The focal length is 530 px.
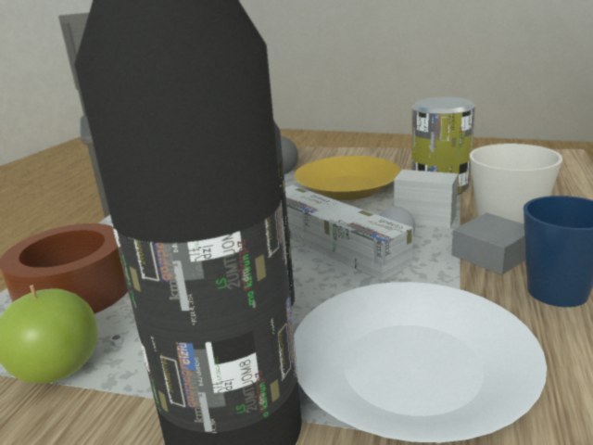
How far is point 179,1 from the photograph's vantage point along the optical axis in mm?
214

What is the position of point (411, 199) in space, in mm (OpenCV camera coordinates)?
(127, -25, 589)

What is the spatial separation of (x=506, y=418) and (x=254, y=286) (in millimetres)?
170

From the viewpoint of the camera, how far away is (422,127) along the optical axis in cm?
64.0

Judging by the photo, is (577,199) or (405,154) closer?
(577,199)

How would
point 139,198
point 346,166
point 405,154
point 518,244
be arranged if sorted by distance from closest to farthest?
point 139,198, point 518,244, point 346,166, point 405,154

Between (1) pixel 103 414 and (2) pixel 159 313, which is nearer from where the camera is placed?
(2) pixel 159 313

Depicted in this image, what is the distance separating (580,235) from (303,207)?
265 mm

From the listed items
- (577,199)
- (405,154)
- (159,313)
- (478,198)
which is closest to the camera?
(159,313)

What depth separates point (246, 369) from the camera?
0.278m

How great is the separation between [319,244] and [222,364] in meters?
0.290

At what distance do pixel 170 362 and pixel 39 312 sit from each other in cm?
15.1

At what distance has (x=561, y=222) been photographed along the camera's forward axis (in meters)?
0.461

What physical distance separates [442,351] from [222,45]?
27.6 cm

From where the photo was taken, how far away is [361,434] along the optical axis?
0.333m

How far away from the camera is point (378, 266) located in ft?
1.611

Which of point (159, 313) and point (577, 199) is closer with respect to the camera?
point (159, 313)

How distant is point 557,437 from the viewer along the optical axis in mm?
320

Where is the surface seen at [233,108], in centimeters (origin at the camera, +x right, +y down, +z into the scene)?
(-2.7, -4.8, 22.8)

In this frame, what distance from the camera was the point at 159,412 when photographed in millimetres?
307

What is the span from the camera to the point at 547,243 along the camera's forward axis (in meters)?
0.416

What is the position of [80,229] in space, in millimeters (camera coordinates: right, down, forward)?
(-217, 7, 536)

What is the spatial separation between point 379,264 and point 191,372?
25.4 centimetres
